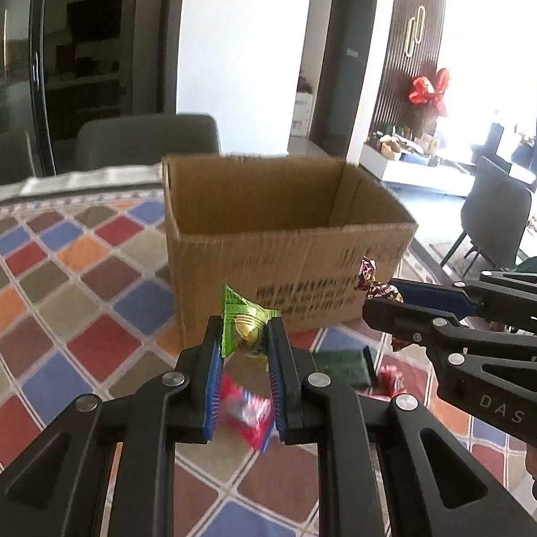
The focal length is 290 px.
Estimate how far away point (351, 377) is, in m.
0.260
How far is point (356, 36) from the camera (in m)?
2.302
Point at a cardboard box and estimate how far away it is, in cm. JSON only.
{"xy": [231, 220], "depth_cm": 35.9}
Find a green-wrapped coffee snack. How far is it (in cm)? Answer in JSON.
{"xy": [244, 319], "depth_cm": 11.2}
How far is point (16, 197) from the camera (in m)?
0.494
